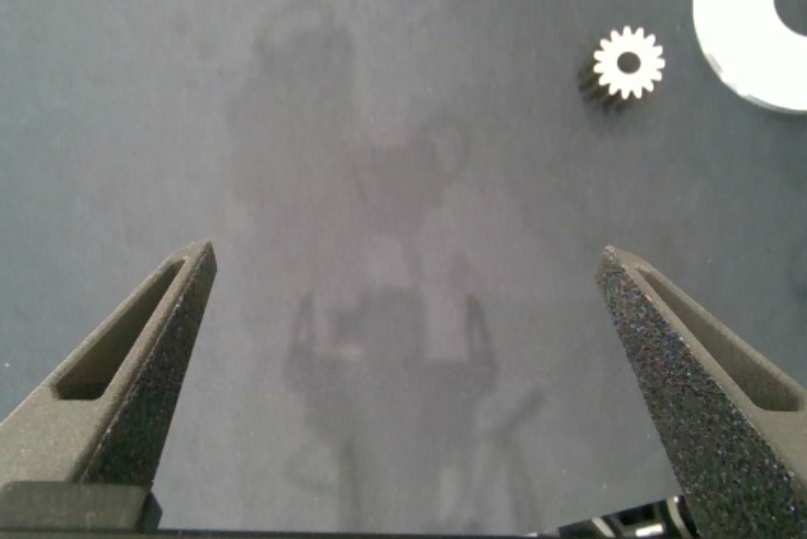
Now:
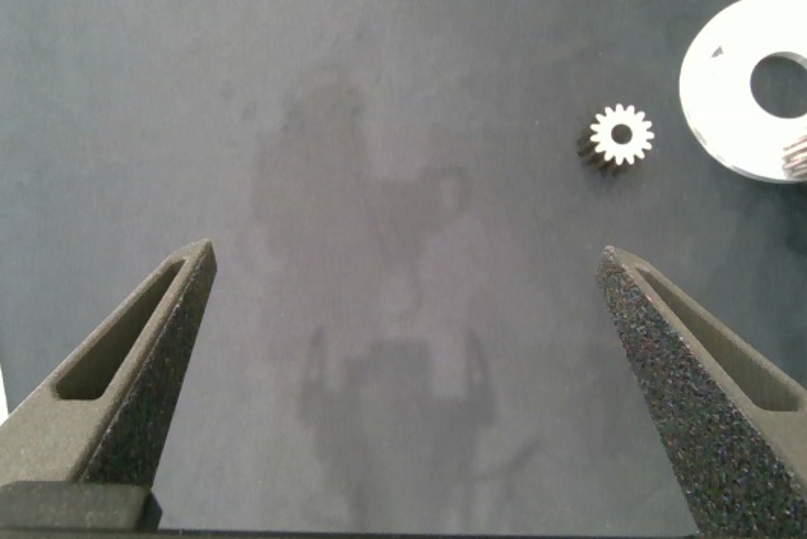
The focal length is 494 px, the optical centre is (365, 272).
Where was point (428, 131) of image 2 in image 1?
[411, 64]
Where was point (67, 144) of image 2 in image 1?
[1, 89]
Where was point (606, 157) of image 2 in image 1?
[610, 90]
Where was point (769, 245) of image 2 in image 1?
[786, 185]
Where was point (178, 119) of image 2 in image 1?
[127, 56]
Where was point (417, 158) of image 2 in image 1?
[400, 96]
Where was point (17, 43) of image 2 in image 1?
out of view
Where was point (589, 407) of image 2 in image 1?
[588, 364]
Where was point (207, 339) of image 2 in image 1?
hidden
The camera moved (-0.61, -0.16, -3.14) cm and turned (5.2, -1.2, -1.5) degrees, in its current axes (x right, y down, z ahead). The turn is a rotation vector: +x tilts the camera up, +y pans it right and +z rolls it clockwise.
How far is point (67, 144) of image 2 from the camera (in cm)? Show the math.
Match in image 1: (1, 89)
Lens distortion: small
Without the rotation = (1, 89) rotated by (-5.2, 1.2, 1.5) degrees = (31, 132)
Shift in x = 31 - 67 = -36 px
Pixels from centre = 31 - 365 = -334 px
Depth = (focal length × move right - pixels from centre × move ahead) / shift = (494 × (-0.61) - (-334) × (-3.14)) / (-36) = (-301.34 - 1048.76) / (-36) = -1350.1 / (-36) = 37.5 cm
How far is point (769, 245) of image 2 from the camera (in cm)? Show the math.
Match in image 1: (786, 185)
Lens distortion: small
Without the rotation = (786, 185) rotated by (-5.2, 1.2, 1.5) degrees = (801, 241)
Shift in x = 801 - 769 = 32 px
Pixels from centre = 801 - 365 = 436 px
Depth = (focal length × move right - pixels from centre × move ahead) / shift = (494 × (-0.61) - 436 × (-3.14)) / 32 = (-301.34 - (-1369.04)) / 32 = 1067.7 / 32 = 33.4 cm
